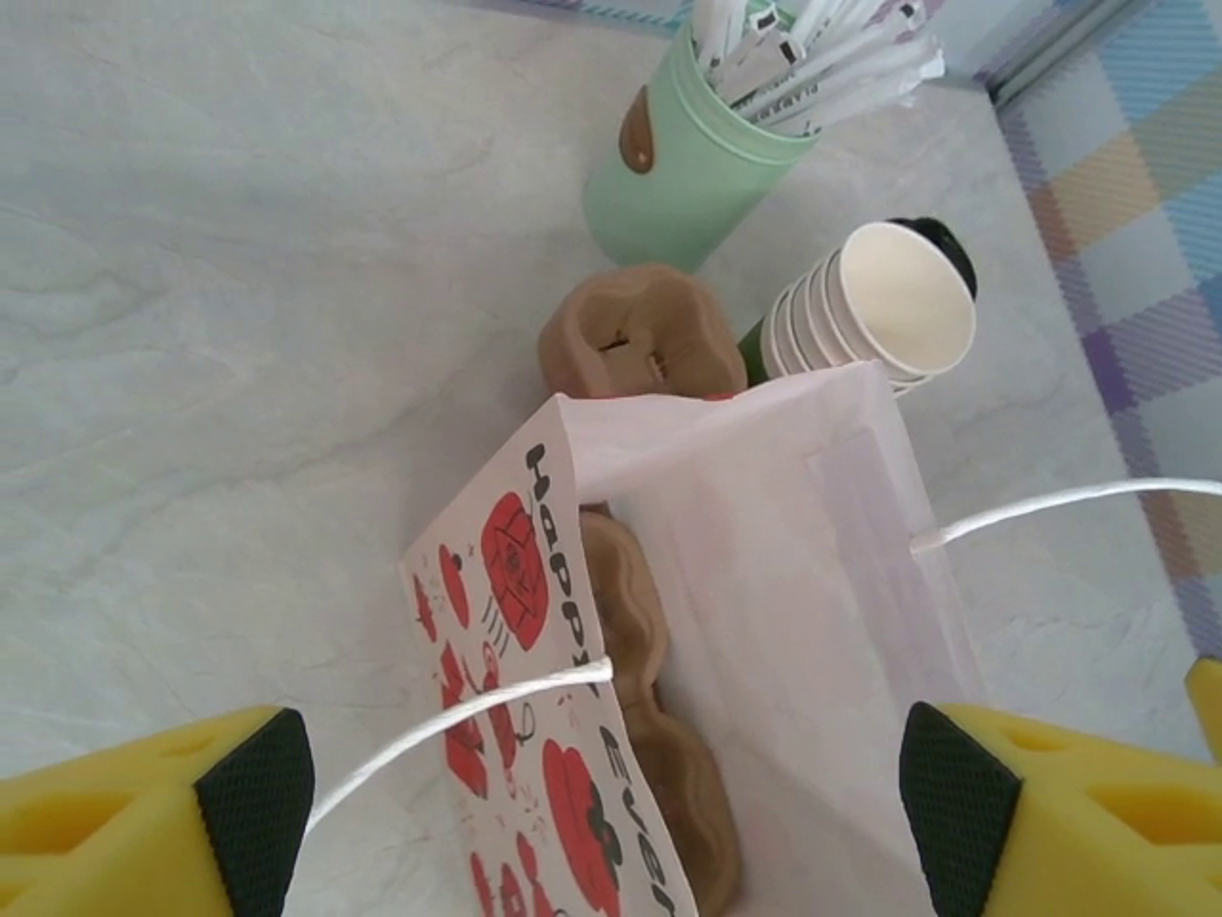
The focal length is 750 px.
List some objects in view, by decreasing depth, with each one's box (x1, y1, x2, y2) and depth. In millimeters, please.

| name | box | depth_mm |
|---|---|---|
| brown cardboard cup holder | [538, 264, 747, 397] | 459 |
| green cylindrical container | [582, 27, 815, 273] | 450 |
| white paper cup | [825, 224, 976, 380] | 412 |
| brown cardboard cup holder | [580, 510, 743, 917] | 381 |
| white paper gift bag | [403, 365, 983, 917] | 300 |

